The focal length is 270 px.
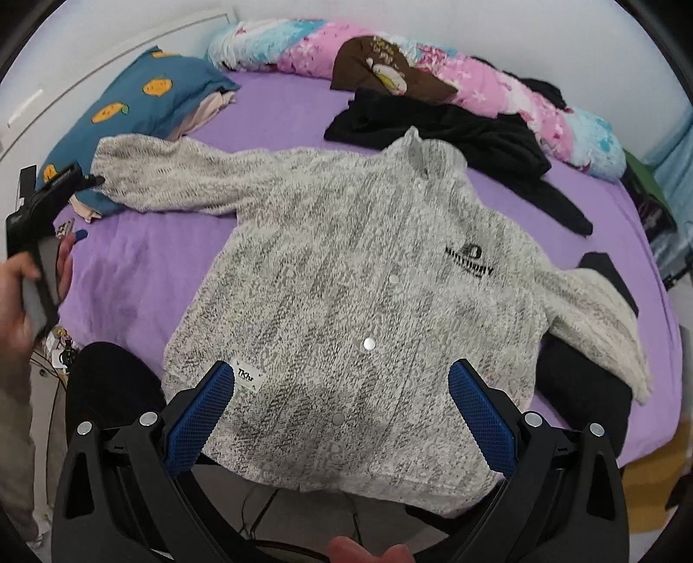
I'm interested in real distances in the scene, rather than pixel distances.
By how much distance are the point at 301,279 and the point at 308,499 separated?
640mm

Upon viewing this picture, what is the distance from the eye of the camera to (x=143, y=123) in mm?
417

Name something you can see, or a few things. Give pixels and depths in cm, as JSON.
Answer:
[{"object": "grey fleece jacket", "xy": [358, 295], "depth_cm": 37.6}, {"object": "purple bed", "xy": [147, 260], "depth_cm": 39.1}]

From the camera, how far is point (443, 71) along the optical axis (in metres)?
0.67

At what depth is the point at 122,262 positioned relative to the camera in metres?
0.39

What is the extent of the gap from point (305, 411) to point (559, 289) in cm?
44.1

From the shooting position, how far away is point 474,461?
29.0 cm

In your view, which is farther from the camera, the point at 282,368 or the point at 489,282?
the point at 489,282

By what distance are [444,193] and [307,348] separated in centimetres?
35.7

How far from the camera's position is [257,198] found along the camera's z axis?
418 mm

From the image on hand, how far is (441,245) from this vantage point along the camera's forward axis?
1.379 feet

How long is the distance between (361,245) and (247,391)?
26.7 cm

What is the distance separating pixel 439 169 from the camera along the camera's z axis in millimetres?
452

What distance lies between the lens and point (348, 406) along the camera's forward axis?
0.32 meters

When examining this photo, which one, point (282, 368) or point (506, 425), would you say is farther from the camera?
point (282, 368)

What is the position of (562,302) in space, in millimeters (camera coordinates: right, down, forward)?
(365, 20, 338)

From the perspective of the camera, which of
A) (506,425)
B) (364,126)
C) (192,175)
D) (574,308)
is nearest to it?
(506,425)

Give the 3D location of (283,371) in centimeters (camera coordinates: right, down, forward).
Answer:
(-7.8, 10.5, 33.2)
